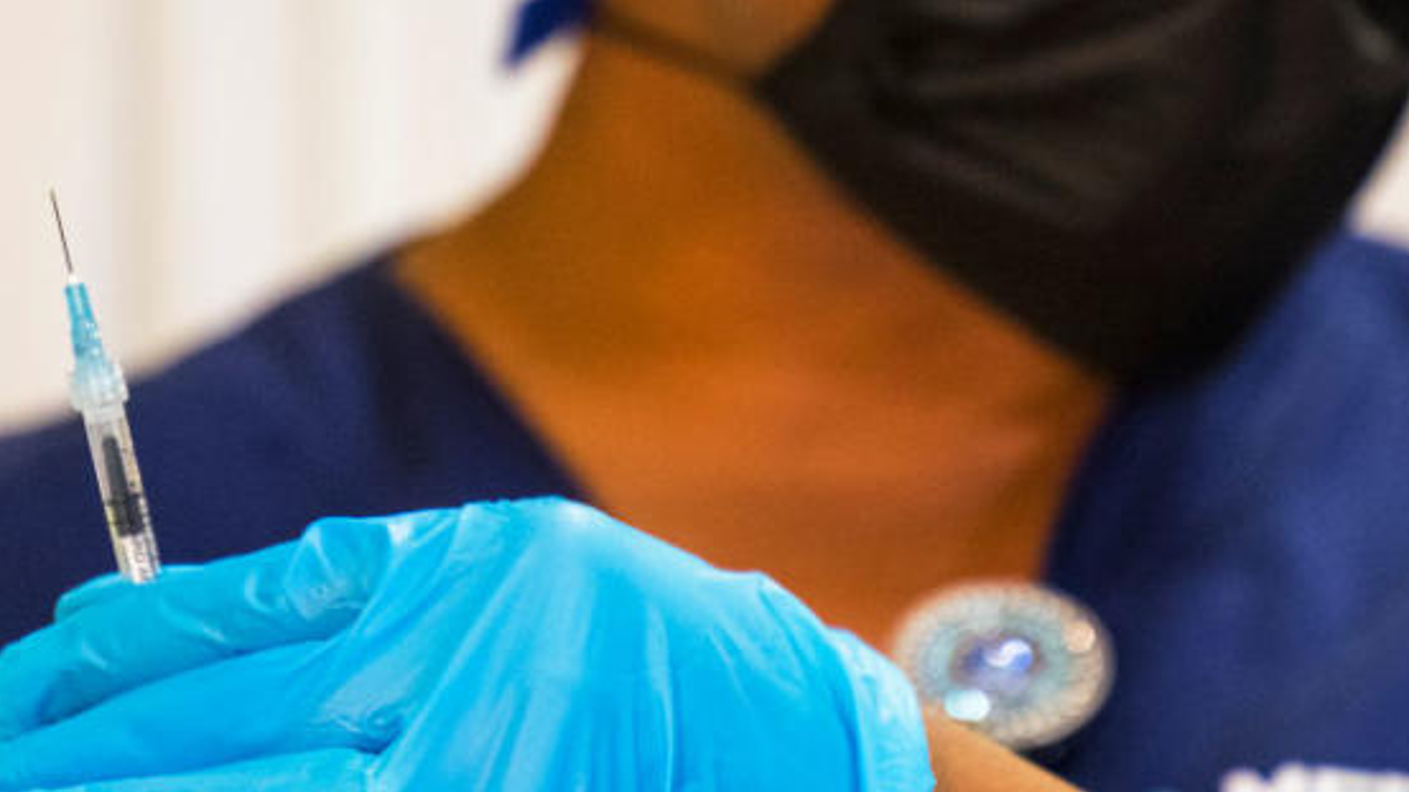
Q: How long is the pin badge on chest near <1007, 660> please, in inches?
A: I make the pin badge on chest near <1007, 660> about 1.7in.
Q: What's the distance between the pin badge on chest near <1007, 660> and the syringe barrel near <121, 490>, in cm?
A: My estimate is 19.9cm.
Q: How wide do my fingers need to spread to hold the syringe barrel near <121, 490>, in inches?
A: I'd say 0.3in.
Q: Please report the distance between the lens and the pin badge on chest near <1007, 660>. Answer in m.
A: Looks like 0.702m.
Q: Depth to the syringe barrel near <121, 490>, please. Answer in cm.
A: About 56.8cm.
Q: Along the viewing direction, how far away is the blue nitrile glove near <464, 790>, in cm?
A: Somewhere near 53.9cm.
